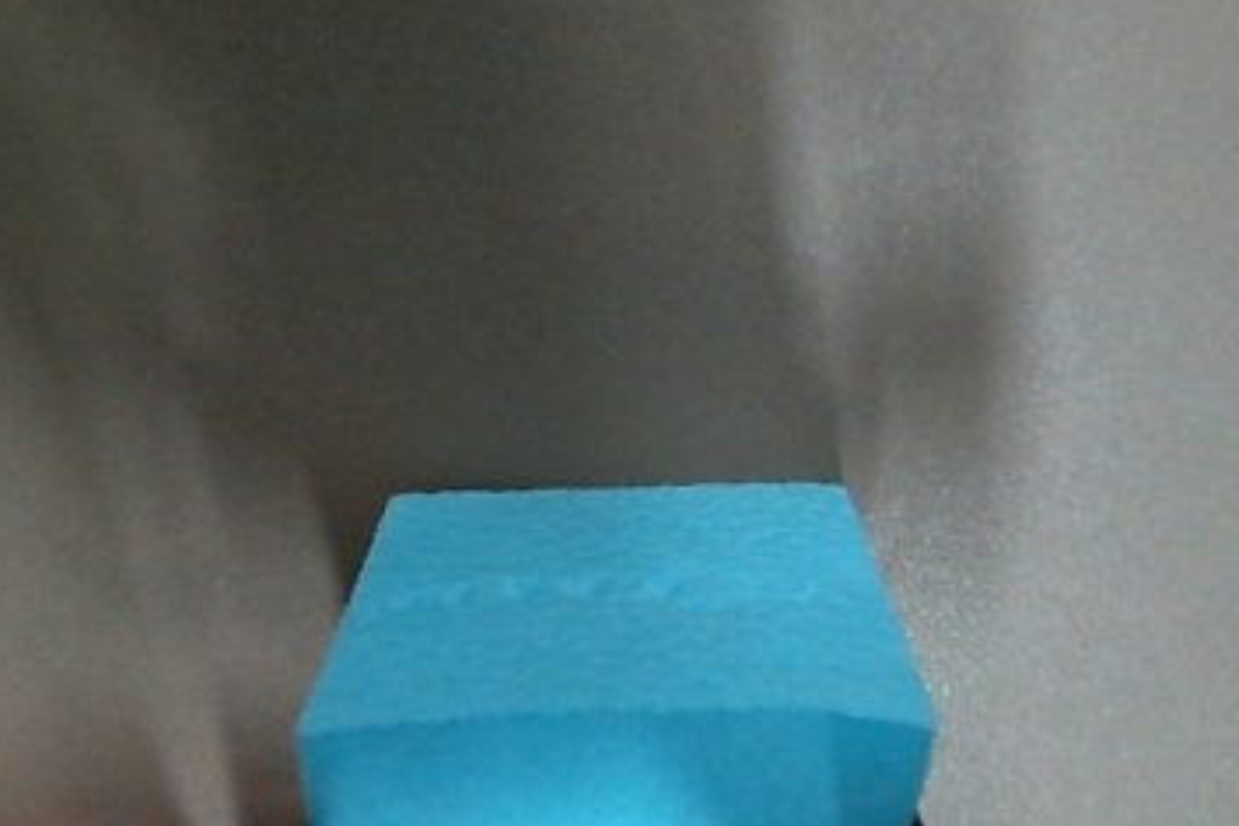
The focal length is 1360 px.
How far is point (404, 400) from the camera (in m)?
0.172
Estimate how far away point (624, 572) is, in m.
0.147
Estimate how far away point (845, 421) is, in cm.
17.4
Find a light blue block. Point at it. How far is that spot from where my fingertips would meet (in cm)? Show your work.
Where the fingertips would meet: pixel (626, 803), depth ≈ 16.4 cm
Light blue block: pixel (617, 726), depth ≈ 11.8 cm
Forward = object depth − fingertip depth = 11.8 − 16.4 = -4.6 cm
Right of the fingertips ≈ 0.2 cm
Down from the fingertips ≈ -2.3 cm
Total distance = √(forward² + right² + down²) = √((-4.6)² + 0.2² + (-2.3)²) = 5.1 cm
